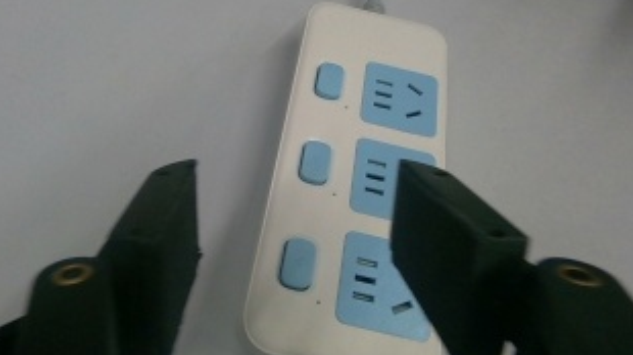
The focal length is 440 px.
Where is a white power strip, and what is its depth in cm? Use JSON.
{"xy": [337, 323], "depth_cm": 15.2}
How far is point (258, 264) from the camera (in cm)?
16.0
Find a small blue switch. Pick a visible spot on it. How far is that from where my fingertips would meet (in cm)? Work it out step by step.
Where the fingertips would meet: at (297, 190), depth ~ 11.2 cm
Small blue switch: at (301, 251), depth ~ 16.1 cm
Ahead = object depth - fingertip depth = 16.1 - 11.2 = 4.9 cm
Right of the fingertips ~ 0.6 cm
Down from the fingertips ~ 2.5 cm
Straight-line distance = sqrt(ahead**2 + right**2 + down**2) = sqrt(4.9**2 + 0.6**2 + 2.5**2) = 5.5 cm
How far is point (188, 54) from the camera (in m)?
0.233
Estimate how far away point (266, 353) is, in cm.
14.8
